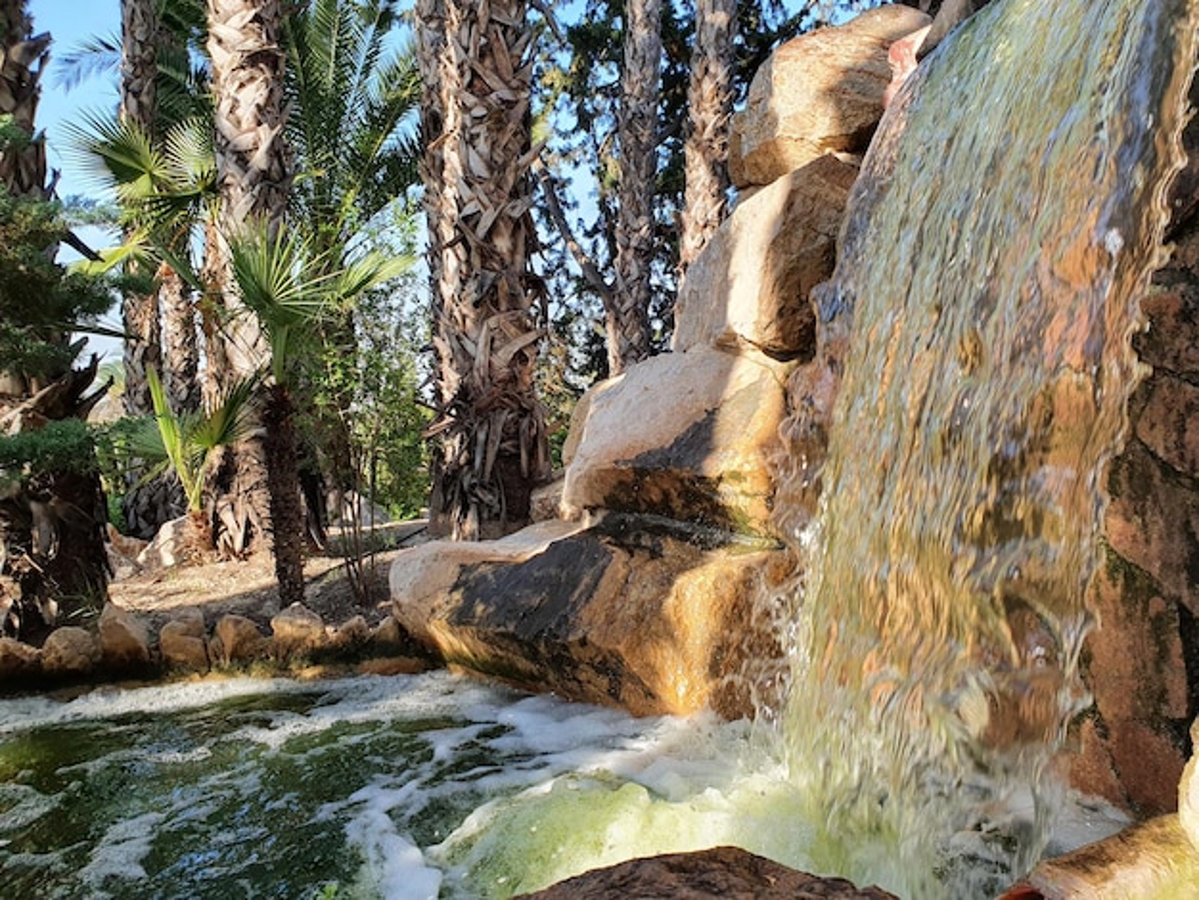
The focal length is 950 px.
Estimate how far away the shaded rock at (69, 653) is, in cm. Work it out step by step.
Endpoints: (40, 650), (99, 650)
Real size ≈ 30.1 cm
Size in pixels = 99 − 40 = 59 px
Depth = focal length × real size ÷ size in pixels = 950 × 30.1 ÷ 59 = 484.7 cm
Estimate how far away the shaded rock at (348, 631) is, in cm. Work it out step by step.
Endpoints: (332, 643), (368, 623)
Real size ≈ 22.6 cm
Size in pixels = √((368 − 332)² + (643 − 623)²) = 41 px
Depth = focal length × real size ÷ size in pixels = 950 × 22.6 ÷ 41 = 523.7 cm
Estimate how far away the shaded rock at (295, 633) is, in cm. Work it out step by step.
Endpoints: (271, 630), (326, 630)
Real size ≈ 29.5 cm
Size in pixels = 326 − 271 = 55 px
Depth = focal length × real size ÷ size in pixels = 950 × 29.5 ÷ 55 = 509.5 cm
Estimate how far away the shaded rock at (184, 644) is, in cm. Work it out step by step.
Endpoints: (188, 617), (188, 671)
Real size ≈ 28.3 cm
Size in pixels = 671 − 617 = 54 px
Depth = focal length × real size ÷ size in pixels = 950 × 28.3 ÷ 54 = 497.9 cm
